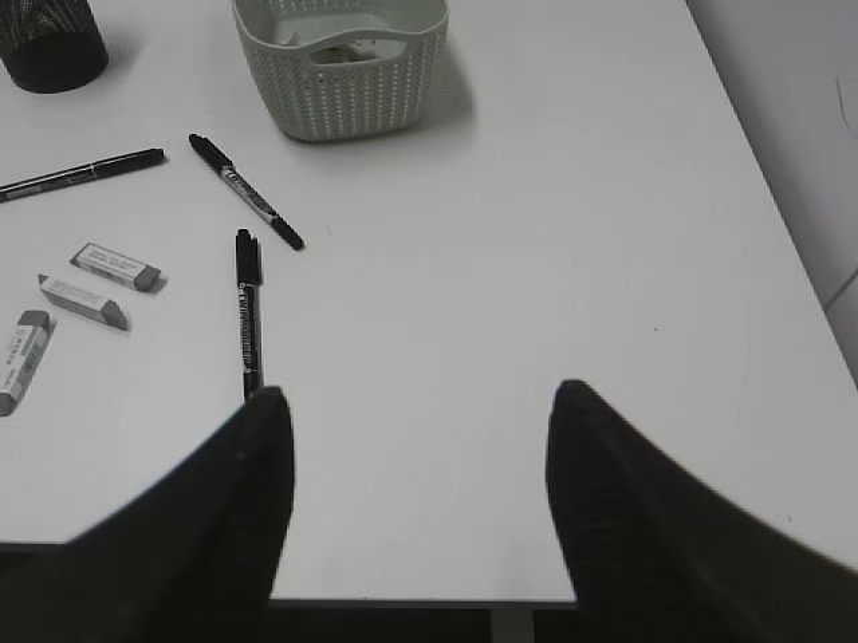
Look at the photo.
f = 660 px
Operator: Camera's-eye view: which sideways move, left or right, would risk hitting the eraser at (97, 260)?
Robot: left
Operator: From the camera's view, if a tape measure were pulled out from the eraser to reach the gripper, which way would it extend, left or right?
Robot: right
